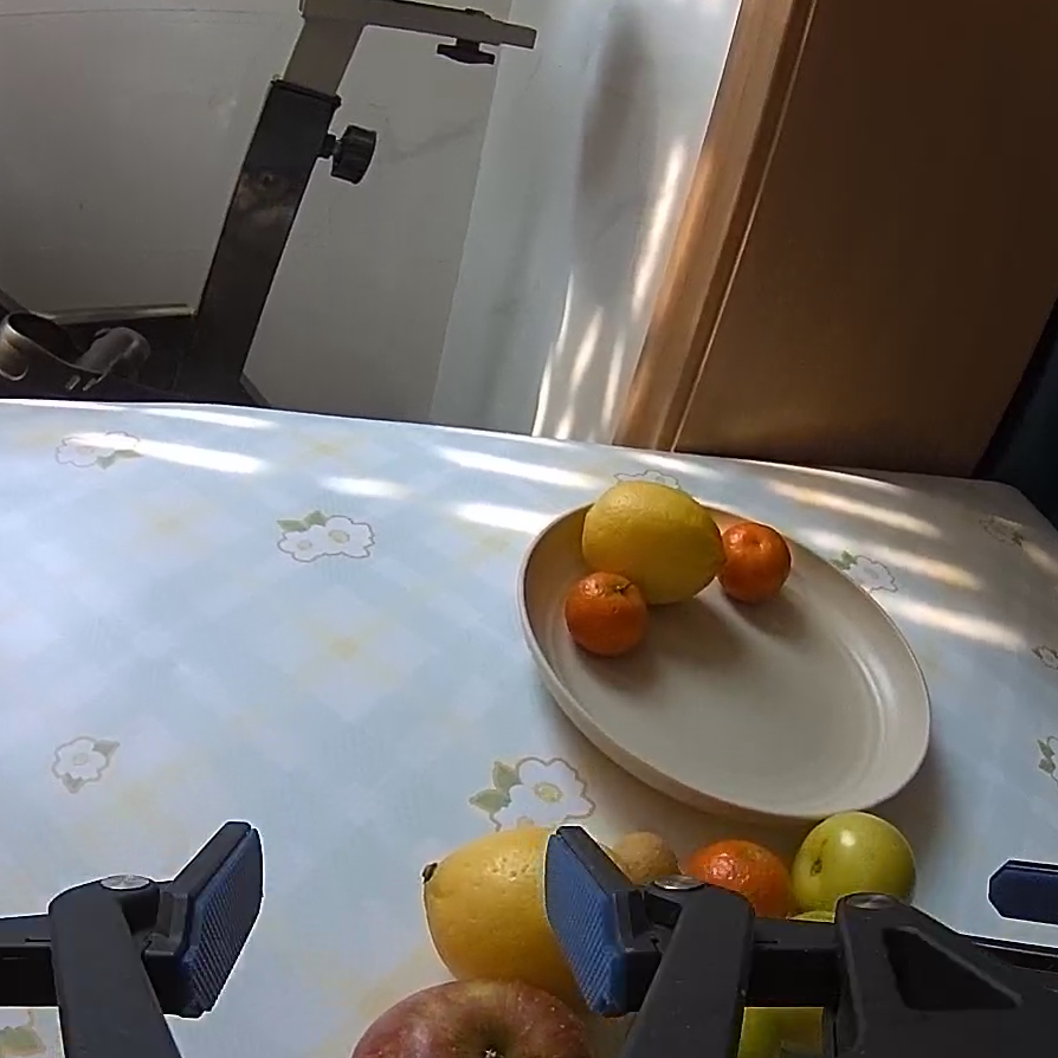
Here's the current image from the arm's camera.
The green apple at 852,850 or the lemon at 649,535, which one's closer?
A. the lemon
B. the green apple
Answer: B.
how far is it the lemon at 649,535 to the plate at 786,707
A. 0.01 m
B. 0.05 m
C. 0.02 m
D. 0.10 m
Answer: D.
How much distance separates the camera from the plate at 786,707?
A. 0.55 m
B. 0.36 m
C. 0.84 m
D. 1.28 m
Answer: B.
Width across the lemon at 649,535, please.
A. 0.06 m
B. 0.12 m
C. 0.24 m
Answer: A.
